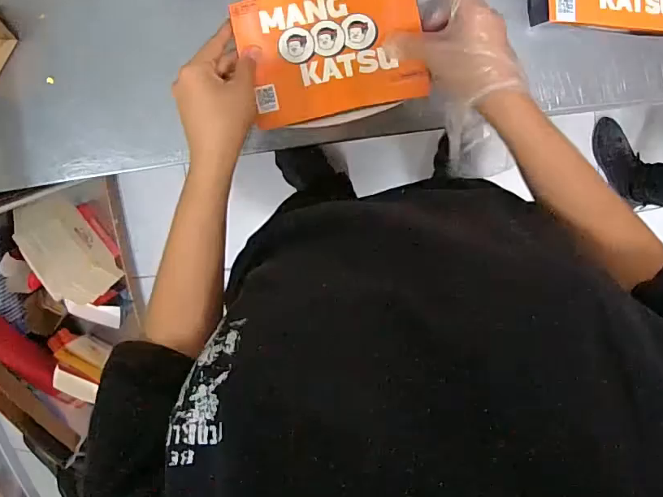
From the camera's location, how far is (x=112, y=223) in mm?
1311

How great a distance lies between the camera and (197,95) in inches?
15.28

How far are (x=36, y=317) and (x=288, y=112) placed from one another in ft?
4.37

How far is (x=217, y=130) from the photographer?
1.276ft

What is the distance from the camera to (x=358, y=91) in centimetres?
44.3

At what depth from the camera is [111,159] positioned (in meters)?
0.54

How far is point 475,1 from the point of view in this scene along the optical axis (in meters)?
0.36

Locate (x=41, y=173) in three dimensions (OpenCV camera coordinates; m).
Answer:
(-0.367, -0.079, 0.549)

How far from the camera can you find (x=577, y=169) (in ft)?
1.15

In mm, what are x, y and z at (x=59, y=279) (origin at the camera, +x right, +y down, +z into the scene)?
(-655, 96, 1078)

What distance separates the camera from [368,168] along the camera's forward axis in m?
1.29

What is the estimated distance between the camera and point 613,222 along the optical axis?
1.092 ft

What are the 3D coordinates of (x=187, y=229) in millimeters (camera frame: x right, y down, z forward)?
(-116, -13, 391)
